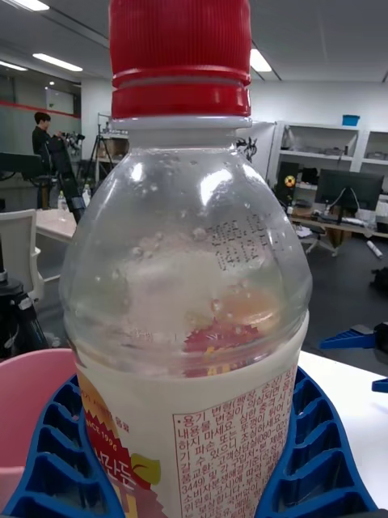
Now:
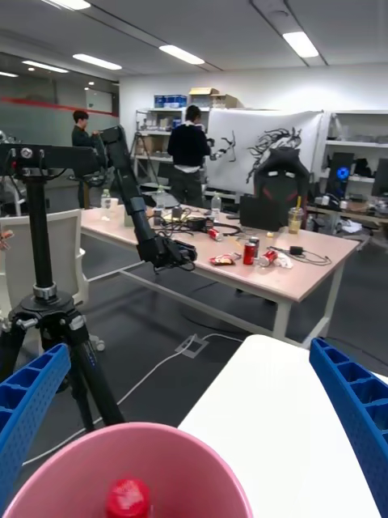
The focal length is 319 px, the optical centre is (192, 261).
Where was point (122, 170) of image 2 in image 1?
[64, 174]
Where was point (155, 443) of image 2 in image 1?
[70, 362]
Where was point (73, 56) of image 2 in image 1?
[33, 55]
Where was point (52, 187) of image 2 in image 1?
[9, 187]
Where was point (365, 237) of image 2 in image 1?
[313, 241]
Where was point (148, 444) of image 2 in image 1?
[65, 363]
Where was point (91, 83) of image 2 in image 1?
[52, 83]
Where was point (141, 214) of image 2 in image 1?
[81, 211]
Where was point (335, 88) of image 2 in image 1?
[288, 102]
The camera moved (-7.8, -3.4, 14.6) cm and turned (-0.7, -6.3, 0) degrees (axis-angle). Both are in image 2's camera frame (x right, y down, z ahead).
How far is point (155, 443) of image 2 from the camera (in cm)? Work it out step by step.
Same point in image 1: (70, 362)
Lens distortion: small
Corrected for the turn = (70, 362) rotated by (0.7, 6.3, 0) degrees = (109, 354)
Parallax in y = 354 - 443 = -89 px
Pixels from centre = 354 - 261 = 93 px
Depth = (focal length * move down - pixels from centre * move ahead) / parallax = (319 * (-3.4) - 93 * 14.6) / (-89) = (-1084.6 - 1357.8) / (-89) = -2442.4 / (-89) = 27.4 cm
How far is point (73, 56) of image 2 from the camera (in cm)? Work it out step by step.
Same point in image 1: (33, 55)
Lens distortion: small
Corrected for the turn = (33, 55) rotated by (0.7, 6.3, 0) degrees = (74, 59)
Parallax in y = 59 - 56 = 3 px, too small to triangulate
Depth ~ 647.3 cm
